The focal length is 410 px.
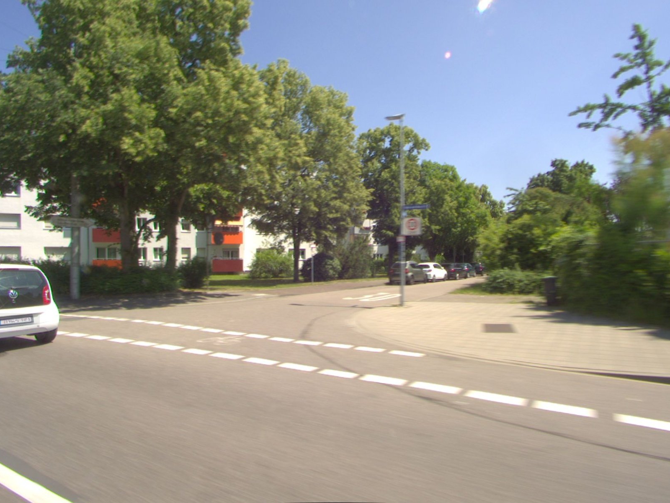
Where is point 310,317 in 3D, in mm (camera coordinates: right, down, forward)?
(-685, 1817, 11651)

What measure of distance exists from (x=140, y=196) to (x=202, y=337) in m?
14.7

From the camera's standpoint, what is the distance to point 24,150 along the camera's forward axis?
1331 cm

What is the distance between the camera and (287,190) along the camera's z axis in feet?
82.8

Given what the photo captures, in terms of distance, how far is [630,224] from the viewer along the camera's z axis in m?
9.71

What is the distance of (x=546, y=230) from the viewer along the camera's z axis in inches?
797

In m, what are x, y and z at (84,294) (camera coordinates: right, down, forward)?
(-10.46, 1.72, 17.14)

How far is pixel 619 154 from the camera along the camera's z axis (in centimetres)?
1055

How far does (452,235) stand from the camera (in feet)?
162

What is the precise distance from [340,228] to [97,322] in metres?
20.2

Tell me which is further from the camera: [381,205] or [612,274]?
[381,205]

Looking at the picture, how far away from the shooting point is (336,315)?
12.2 metres

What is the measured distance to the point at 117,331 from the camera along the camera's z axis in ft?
29.2

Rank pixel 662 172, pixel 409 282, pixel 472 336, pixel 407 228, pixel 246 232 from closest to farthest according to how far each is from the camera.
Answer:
pixel 472 336, pixel 662 172, pixel 407 228, pixel 409 282, pixel 246 232

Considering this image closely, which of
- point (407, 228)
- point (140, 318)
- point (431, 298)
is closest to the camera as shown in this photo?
point (140, 318)

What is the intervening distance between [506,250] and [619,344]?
47.6ft

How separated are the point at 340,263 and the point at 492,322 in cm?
2294

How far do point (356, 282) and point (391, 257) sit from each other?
460 inches

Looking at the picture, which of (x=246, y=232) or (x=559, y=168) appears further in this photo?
(x=246, y=232)

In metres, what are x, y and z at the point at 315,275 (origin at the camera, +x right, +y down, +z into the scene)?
(-1.40, 1.69, 29.69)

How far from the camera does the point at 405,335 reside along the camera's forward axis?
8837 mm

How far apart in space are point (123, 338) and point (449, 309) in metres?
9.49

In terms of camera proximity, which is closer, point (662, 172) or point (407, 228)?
point (662, 172)
